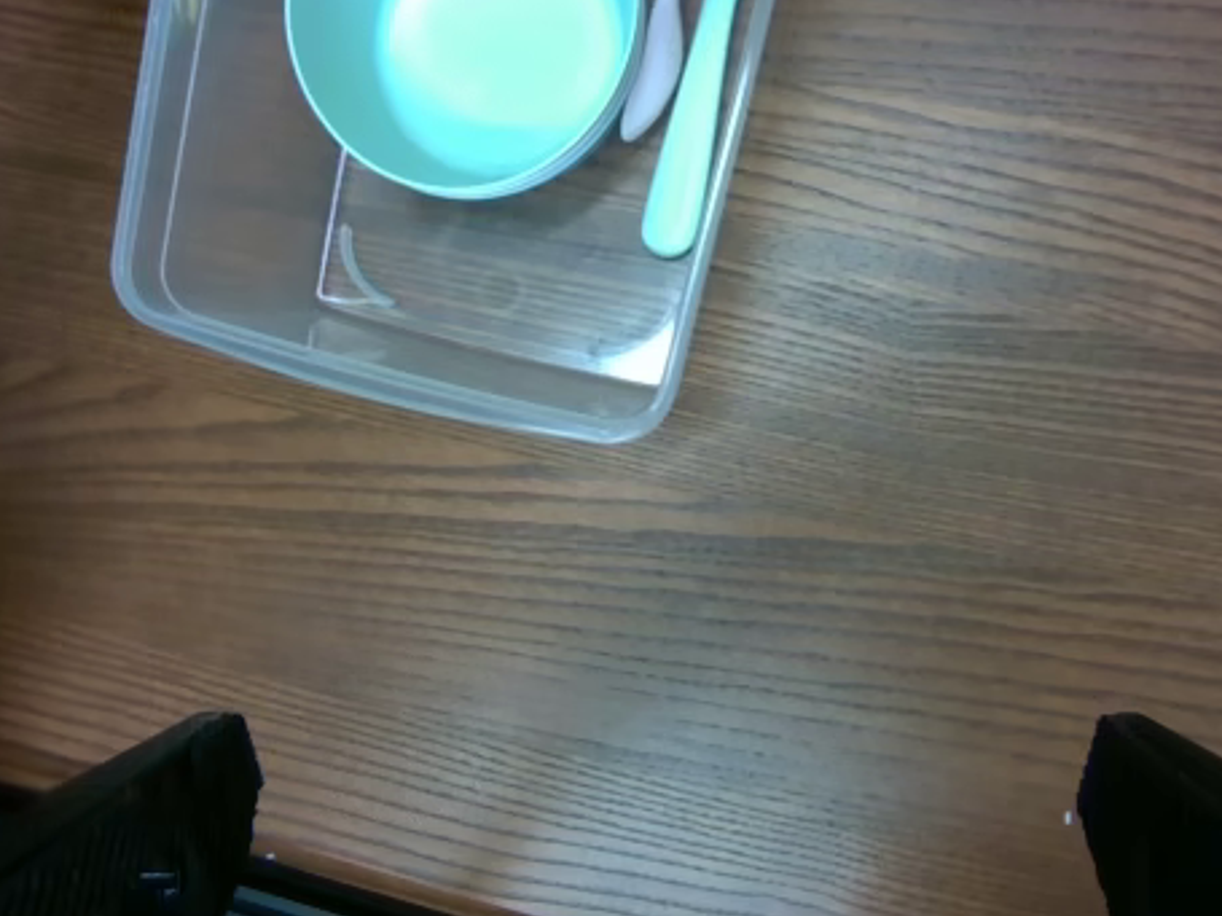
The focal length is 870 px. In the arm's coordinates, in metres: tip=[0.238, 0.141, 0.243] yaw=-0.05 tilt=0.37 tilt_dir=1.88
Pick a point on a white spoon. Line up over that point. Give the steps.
White spoon: at (659, 60)
Spot straight below the gripper: (744, 479)
Error right in the picture ≈ -0.034 m
Error up in the picture ≈ 0.161 m
Picture right, in the arm's axes = (cos(yaw), sin(yaw)) = (cos(-0.05), sin(-0.05)) = (0.999, -0.050)
Picture up, in the arm's axes = (-sin(yaw), cos(yaw)) = (0.050, 0.999)
Move = error right × picture right + error up × picture up = -0.034 × (0.999, -0.050) + 0.161 × (0.050, 0.999) = (-0.026, 0.163) m
Target = tip + move = (0.238, 0.141) + (-0.026, 0.163) = (0.212, 0.304) m
Length of the move = √((-0.026)² + 0.163²) = 0.165 m
Already lined up (within 0.02 m)? 0.165 ≥ 0.02, so no
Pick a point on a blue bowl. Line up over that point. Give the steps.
Blue bowl: at (463, 60)
Spot straight below the gripper: (744, 479)
Error right in the picture ≈ -0.108 m
Error up in the picture ≈ 0.162 m
Picture right, in the arm's axes = (cos(yaw), sin(yaw)) = (cos(-0.05), sin(-0.05)) = (0.999, -0.050)
Picture up, in the arm's axes = (-sin(yaw), cos(yaw)) = (0.050, 0.999)
Move = error right × picture right + error up × picture up = -0.108 × (0.999, -0.050) + 0.162 × (0.050, 0.999) = (-0.100, 0.167) m
Target = tip + move = (0.238, 0.141) + (-0.100, 0.167) = (0.138, 0.308) m
Length of the move = √((-0.100)² + 0.167²) = 0.195 m
Already lined up (within 0.02 m)? 0.195 ≥ 0.02, so no
